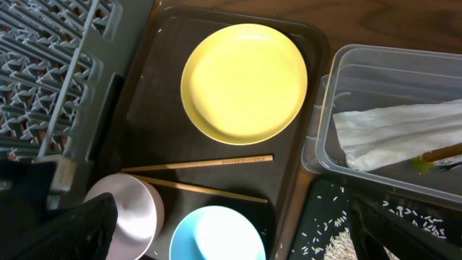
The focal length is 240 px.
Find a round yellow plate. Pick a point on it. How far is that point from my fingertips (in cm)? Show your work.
Where the fingertips would meet: pixel (228, 215), depth ~ 9.5 cm
Round yellow plate: pixel (244, 79), depth ~ 36.1 cm
Ahead = object depth - fingertip depth = 36.1 - 9.5 = 26.6 cm
Right of the fingertips ~ 2.4 cm
Down from the fingertips ~ -11.1 cm
Straight-line distance = sqrt(ahead**2 + right**2 + down**2) = sqrt(26.6**2 + 2.4**2 + (-11.1)**2) = 28.9 cm
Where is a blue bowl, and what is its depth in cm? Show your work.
Pixel: (215, 235)
Edge pixels: (174, 232), (258, 232)
Size in the image = 258 - 174 = 84 px
Physical size ~ 10.7 cm
Distance from the camera = focal length * physical size / size in the image = 240 * 10.7 / 84 = 30.6 cm
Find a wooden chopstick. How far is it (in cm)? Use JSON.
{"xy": [244, 159], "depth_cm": 33.8}
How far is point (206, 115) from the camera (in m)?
0.363
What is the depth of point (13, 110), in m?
0.426
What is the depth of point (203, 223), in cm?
31.9
